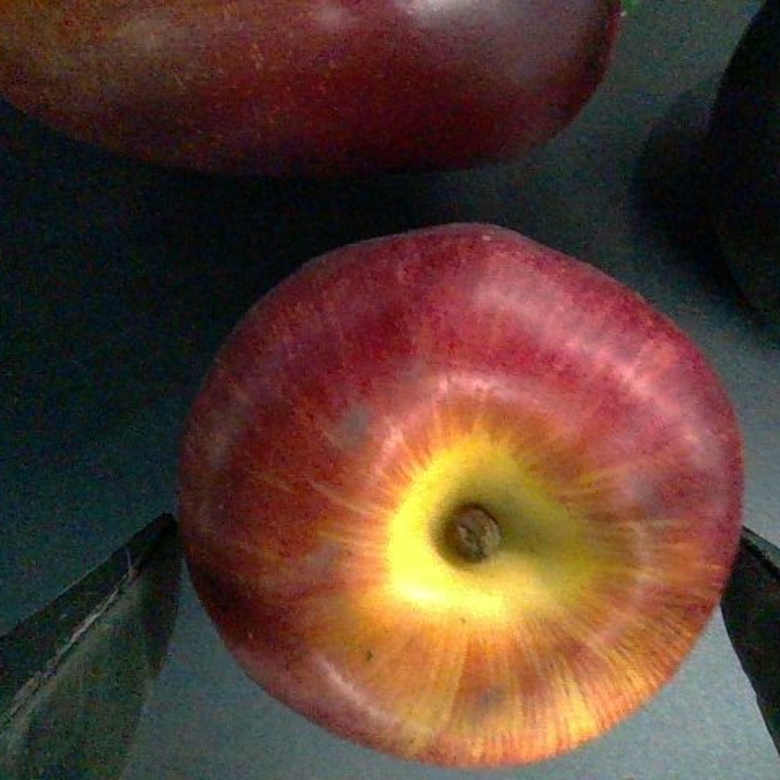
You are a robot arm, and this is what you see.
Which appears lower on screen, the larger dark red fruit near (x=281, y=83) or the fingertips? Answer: The fingertips.
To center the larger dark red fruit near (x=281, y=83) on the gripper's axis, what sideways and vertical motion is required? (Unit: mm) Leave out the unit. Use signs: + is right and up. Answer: [-23, 63]
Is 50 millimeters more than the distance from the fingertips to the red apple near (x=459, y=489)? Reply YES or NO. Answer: YES.
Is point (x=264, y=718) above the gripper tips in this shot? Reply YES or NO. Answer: NO.
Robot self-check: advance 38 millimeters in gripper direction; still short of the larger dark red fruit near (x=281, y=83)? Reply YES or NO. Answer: NO.
